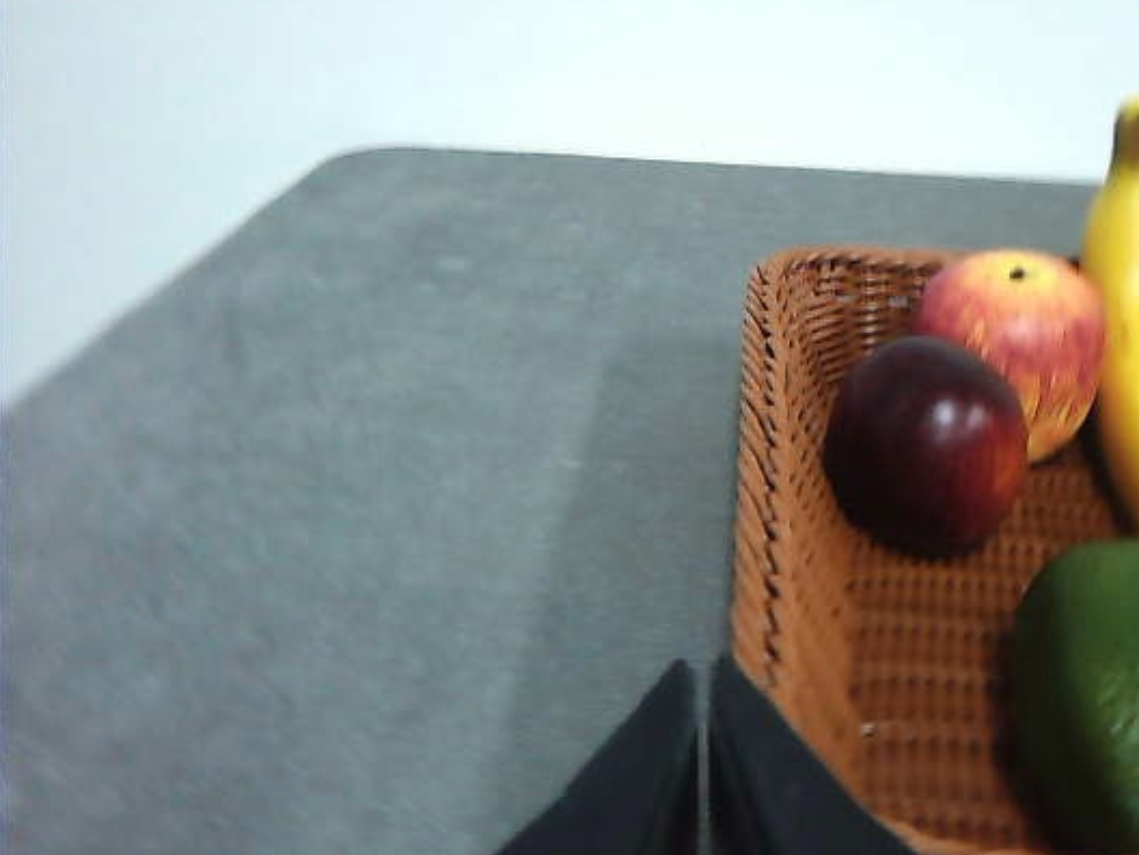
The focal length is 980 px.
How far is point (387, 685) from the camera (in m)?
0.27
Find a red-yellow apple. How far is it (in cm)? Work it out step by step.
Pixel: (1019, 335)
Edge pixels: (964, 258), (1091, 405)
Apparent span = √((1091 - 964)² + (405 - 258)²) = 194 px
Physical span ≈ 6.8 cm
Distance from the camera = focal length × physical span / apparent span = 980 × 6.8 / 194 = 34.4 cm
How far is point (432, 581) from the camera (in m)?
0.31
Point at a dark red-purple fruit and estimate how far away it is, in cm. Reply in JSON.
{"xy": [924, 448], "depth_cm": 29.4}
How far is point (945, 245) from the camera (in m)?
0.59
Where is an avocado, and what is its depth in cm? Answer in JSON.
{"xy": [1137, 698], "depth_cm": 21.1}
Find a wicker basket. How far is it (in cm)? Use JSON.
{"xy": [801, 584], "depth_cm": 24.3}
